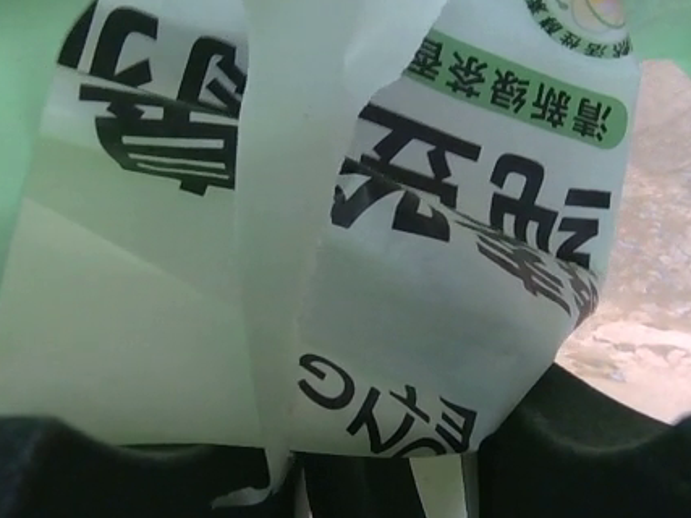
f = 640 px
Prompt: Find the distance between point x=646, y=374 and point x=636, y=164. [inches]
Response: It's about 5.8 in.

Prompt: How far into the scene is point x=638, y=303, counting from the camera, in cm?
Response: 29.2 cm, roughly.

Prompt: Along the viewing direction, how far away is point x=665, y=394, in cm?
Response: 33.7 cm or so.

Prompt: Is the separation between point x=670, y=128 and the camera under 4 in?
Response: no

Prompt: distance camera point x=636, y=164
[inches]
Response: Around 9.2 in.

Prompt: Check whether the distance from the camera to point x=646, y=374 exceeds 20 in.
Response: no

